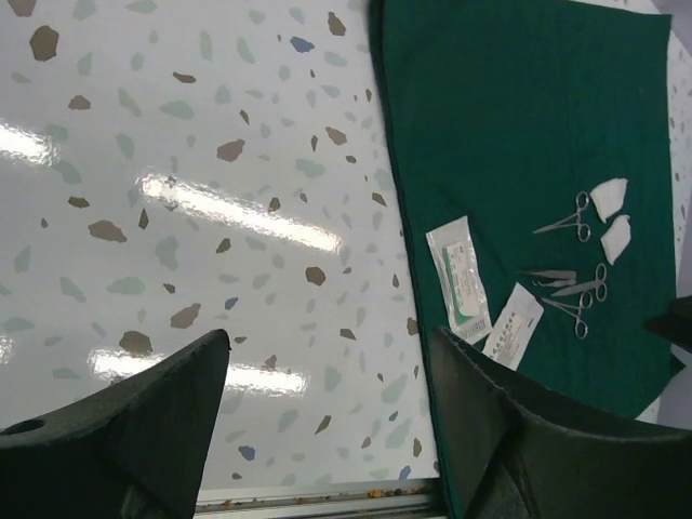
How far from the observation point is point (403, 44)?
1.215 ft

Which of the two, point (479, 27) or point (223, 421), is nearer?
point (223, 421)

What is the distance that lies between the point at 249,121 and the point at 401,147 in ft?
0.45

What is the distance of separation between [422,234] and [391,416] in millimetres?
171

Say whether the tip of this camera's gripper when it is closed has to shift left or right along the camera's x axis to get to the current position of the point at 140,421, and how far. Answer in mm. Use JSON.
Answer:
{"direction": "left", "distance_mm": 34}

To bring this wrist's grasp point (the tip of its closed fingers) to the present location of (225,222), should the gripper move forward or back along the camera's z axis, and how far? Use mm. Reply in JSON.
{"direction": "forward", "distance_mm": 147}

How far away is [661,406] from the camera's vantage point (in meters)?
0.74

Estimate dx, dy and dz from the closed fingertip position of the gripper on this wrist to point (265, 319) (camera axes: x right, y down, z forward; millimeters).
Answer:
(-57, 18, 167)

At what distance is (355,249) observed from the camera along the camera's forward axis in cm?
35.7

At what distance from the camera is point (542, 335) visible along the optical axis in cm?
50.9

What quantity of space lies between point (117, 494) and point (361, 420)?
0.31 meters

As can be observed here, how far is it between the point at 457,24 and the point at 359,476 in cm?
43.4

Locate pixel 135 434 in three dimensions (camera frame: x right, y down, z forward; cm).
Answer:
(-4.2, 3.3, 8.2)

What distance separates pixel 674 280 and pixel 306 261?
709 millimetres

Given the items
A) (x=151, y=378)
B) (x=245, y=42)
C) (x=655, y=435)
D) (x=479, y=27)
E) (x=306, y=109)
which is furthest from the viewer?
(x=479, y=27)

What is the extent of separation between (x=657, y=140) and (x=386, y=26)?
54.9cm

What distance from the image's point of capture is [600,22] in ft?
1.80

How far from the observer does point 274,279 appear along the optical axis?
31.8 cm

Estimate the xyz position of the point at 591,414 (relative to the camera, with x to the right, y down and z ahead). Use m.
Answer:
(0.043, 0.027, 0.075)

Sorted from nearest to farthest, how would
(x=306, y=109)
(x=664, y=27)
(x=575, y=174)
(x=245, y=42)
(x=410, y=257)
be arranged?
(x=245, y=42) < (x=306, y=109) < (x=410, y=257) < (x=575, y=174) < (x=664, y=27)

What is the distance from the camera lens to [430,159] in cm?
39.4

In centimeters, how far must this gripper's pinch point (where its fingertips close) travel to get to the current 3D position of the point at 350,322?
21.2

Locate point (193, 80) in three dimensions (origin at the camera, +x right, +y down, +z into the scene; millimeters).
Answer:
(-107, -122, 279)

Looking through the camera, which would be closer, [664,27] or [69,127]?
[69,127]

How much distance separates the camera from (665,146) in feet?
2.23

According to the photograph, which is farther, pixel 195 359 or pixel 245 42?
pixel 245 42

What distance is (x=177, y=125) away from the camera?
10.82 inches
